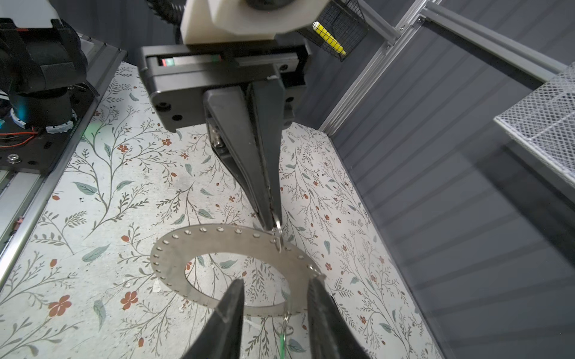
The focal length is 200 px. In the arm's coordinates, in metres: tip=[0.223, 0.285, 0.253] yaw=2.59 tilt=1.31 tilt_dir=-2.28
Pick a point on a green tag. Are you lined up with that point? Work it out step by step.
Green tag: pixel (283, 340)
Going straight down, the gripper lands at: (175, 356)
Offset right in the picture ≈ 0.141 m
Offset up in the picture ≈ 0.021 m
Picture right, in the arm's axes = (cos(yaw), sin(yaw)) = (cos(2.59), sin(2.59)) = (-0.852, 0.524)
Picture up, in the arm's axes = (-sin(yaw), cos(yaw)) = (-0.524, -0.852)
Move = offset right × picture right + offset up × picture up = 0.141 × (-0.852, 0.524) + 0.021 × (-0.524, -0.852) = (-0.131, 0.056) m
Target = tip + move = (0.223, 0.285) + (-0.131, 0.056) = (0.092, 0.341) m
Length of the move = √((-0.131)² + 0.056²) = 0.142 m
Lined up (within 0.02 m)? 0.142 ≥ 0.02, so no
